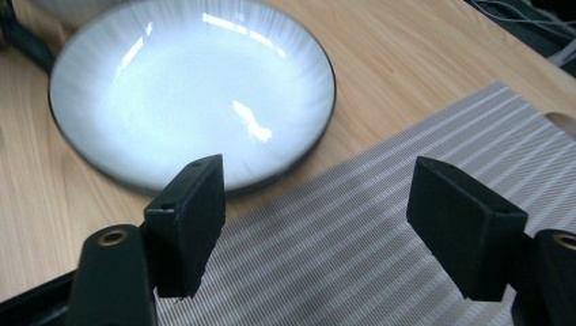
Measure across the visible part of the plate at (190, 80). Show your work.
Physical size ~ 17.7 cm
Edges: (50, 96), (334, 96)
Size in pixels = 334 - 50 = 284 px
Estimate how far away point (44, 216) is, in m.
0.180
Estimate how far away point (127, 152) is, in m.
0.190
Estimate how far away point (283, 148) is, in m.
0.202
